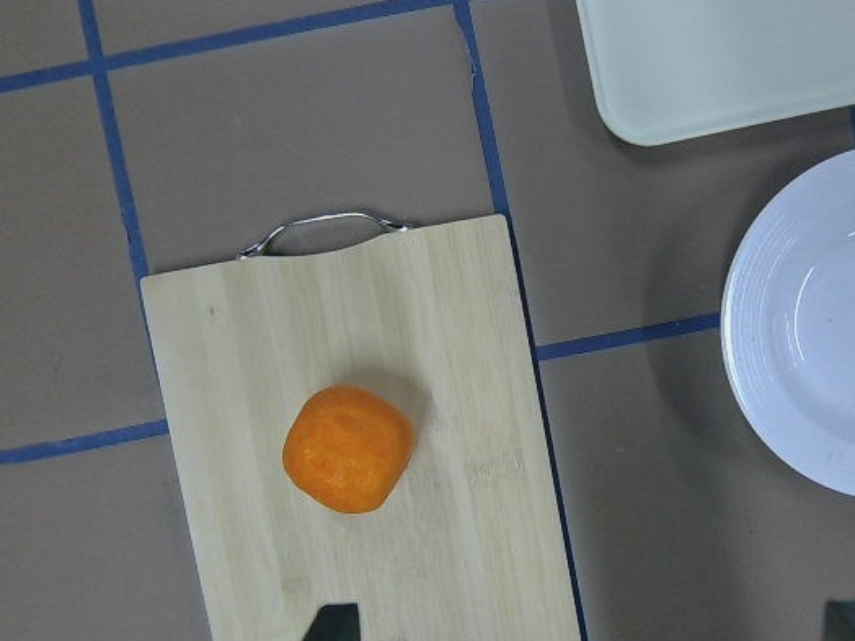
<question>Give me the range from the camera to the orange at <349, 441>.</question>
<answer>43.2 cm.</answer>
<question>I'm curious how wide the orange at <349, 441> is.</question>
<answer>7.0 cm.</answer>
